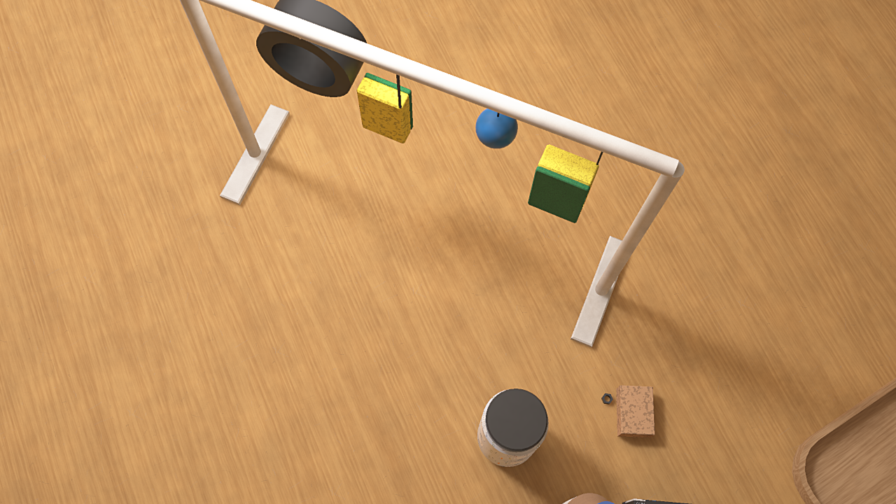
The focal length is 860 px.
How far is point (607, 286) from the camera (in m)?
1.142
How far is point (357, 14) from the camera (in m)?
1.344
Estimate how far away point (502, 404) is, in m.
0.995
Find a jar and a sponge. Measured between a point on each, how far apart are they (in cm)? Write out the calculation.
Jar: at (512, 427), depth ≈ 98.7 cm
Sponge: at (562, 183), depth ≈ 87.6 cm
Offset in the image plane ≈ 27.3 cm
Depth offset = 98.7 − 87.6 = 11.1 cm
Total distance = √(offset in the image plane² + depth offset²) = √(27.3² + 11.1²) = 29.5 cm
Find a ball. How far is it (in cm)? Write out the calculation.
Position in the image: (495, 129)
Edge pixels: (476, 123), (514, 138)
Apparent size = √((514 − 476)² + (138 − 123)²) = 41 px
True size ≈ 4.2 cm
Distance = focal length × true size ÷ apparent size = 860 × 4.2 ÷ 41 = 88.1 cm
